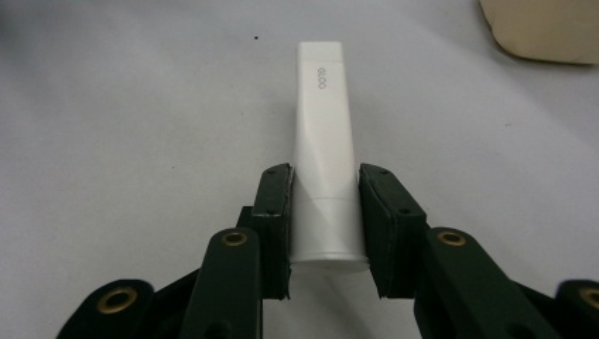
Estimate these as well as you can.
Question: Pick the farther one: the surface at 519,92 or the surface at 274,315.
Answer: The surface at 519,92.

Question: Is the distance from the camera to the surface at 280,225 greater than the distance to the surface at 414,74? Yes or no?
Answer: No.

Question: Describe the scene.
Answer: A black two-jawed gripper is closed around a slim white tube-like object with small grey lettering. The background is a plain, pale surface with a few dark specks. Part of a beige object shows in the top right corner.

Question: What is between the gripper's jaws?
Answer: A slim white object with small grey lettering is between the jaws.

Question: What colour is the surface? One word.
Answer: White

